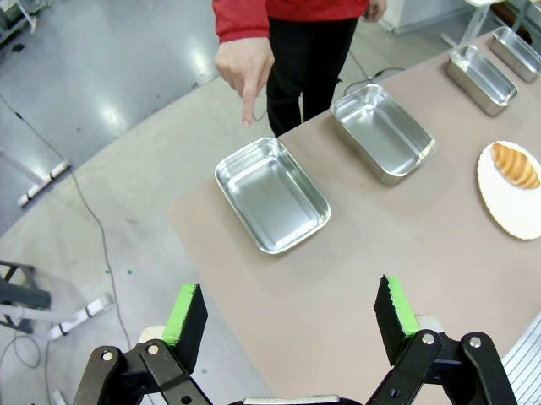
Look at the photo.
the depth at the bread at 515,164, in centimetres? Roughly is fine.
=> Approx. 48 cm
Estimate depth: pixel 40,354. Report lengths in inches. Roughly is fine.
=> Approx. 50 in
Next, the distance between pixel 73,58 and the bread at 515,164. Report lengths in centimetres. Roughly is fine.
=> Approx. 308 cm
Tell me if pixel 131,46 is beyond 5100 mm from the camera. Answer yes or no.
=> No
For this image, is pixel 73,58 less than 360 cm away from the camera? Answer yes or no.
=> Yes
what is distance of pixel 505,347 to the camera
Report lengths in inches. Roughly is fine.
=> Approx. 16 in
